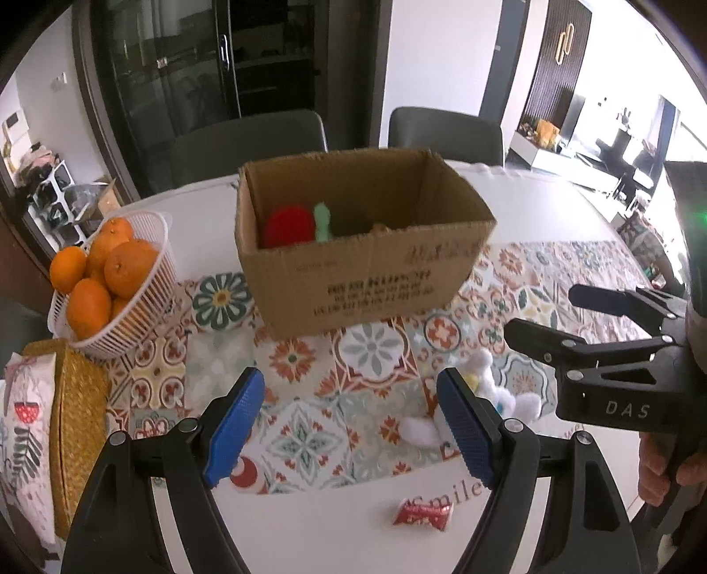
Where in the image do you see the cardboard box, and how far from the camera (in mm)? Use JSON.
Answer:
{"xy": [363, 274], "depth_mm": 241}

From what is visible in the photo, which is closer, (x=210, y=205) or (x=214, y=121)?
(x=210, y=205)

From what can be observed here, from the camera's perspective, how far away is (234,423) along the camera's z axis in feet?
0.267

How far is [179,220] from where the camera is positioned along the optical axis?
0.444 meters

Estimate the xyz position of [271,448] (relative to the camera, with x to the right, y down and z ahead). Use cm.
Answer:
(-8.3, 15.6, 24.7)

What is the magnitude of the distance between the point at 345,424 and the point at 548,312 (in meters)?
0.355

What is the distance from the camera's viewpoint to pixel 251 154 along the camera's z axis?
0.519 metres

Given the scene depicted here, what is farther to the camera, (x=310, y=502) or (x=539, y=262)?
(x=539, y=262)

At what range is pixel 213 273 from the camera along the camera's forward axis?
0.371 m

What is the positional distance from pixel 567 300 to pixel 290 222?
1.548ft

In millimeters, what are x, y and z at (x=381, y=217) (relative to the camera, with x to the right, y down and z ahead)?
(45, -120, 382)

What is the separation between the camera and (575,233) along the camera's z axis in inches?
19.22

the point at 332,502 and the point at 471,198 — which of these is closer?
the point at 332,502

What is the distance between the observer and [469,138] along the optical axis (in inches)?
24.06

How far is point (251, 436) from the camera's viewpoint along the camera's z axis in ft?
0.829

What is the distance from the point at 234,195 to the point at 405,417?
1.630 feet

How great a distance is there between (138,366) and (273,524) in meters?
0.266

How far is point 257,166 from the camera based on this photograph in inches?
10.52

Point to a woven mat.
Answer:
(75,420)
